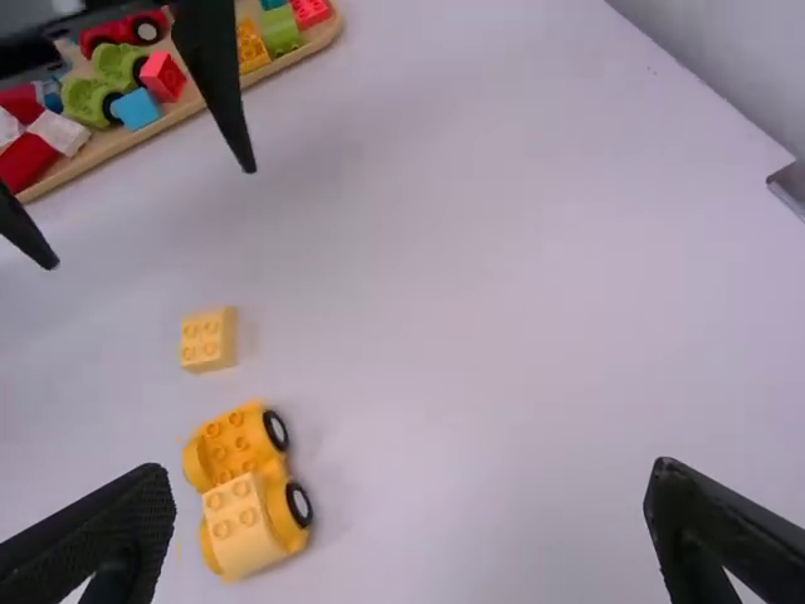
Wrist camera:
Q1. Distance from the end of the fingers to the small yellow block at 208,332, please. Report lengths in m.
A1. 0.285 m away.

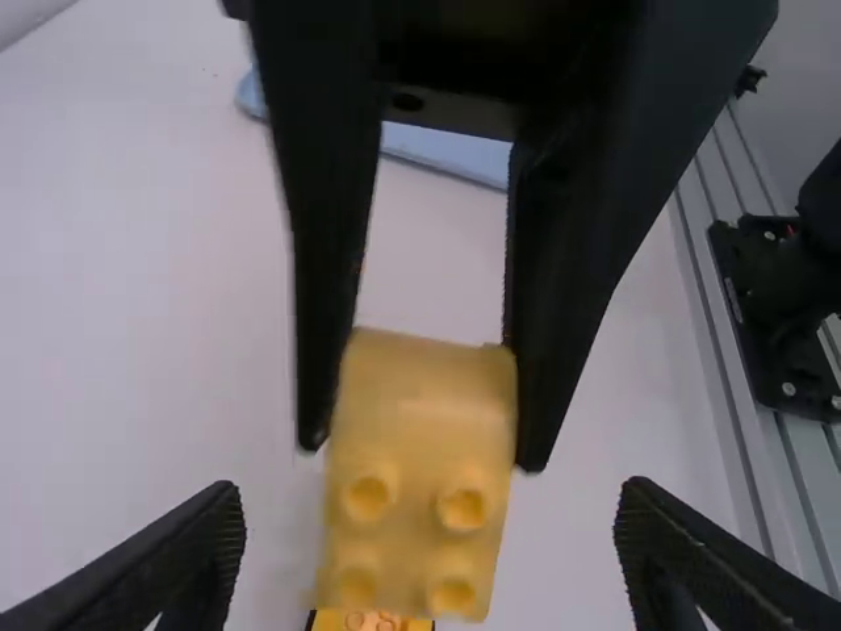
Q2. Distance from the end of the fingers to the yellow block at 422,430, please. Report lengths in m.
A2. 0.019 m away.

